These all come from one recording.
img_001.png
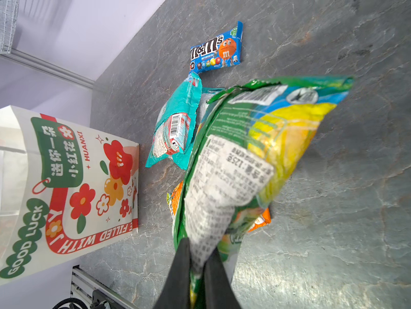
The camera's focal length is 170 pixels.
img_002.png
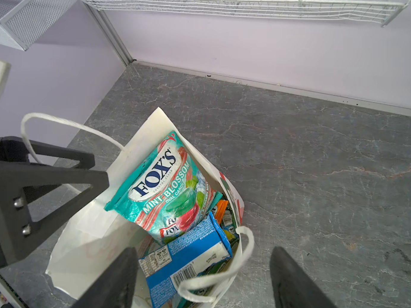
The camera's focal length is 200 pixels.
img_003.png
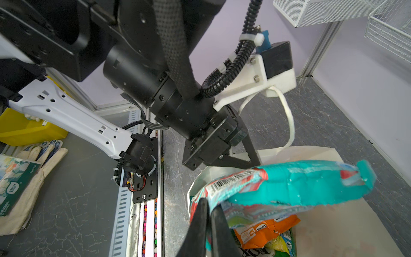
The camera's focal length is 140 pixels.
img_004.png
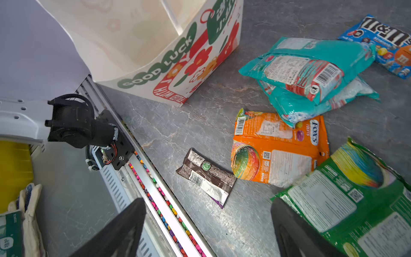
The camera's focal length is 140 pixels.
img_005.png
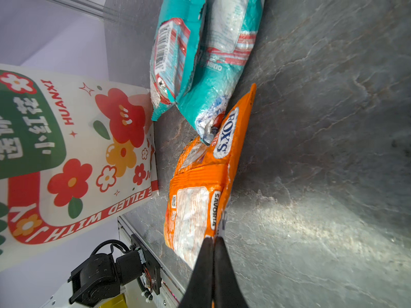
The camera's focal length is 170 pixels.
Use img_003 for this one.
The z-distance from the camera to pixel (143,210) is 42 centimetres.
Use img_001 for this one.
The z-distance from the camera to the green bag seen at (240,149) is 8 centimetres.
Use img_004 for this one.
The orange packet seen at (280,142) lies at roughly 24 centimetres from the camera.
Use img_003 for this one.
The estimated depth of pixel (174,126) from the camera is 16 centimetres.
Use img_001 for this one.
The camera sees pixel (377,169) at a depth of 18 centimetres.
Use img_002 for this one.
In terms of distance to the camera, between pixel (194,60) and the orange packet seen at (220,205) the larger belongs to pixel (194,60).
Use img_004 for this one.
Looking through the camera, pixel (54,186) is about 46 centimetres away.
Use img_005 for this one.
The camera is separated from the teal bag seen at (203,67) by 15 centimetres.
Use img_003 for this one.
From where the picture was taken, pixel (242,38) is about 14 centimetres away.
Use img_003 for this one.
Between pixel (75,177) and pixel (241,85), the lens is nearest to pixel (241,85).
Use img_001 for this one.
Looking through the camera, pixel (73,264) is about 65 centimetres away.
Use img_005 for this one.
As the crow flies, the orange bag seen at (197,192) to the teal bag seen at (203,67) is 10 centimetres.
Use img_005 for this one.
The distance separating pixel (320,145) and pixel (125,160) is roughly 26 centimetres.
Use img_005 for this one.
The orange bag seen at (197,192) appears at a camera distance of 13 centimetres.
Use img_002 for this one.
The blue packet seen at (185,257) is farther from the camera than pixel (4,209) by 14 centimetres.
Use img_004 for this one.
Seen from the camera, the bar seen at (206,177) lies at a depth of 28 centimetres.
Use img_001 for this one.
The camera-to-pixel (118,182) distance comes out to 32 centimetres.
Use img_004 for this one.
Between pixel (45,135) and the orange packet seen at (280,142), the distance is 45 centimetres.
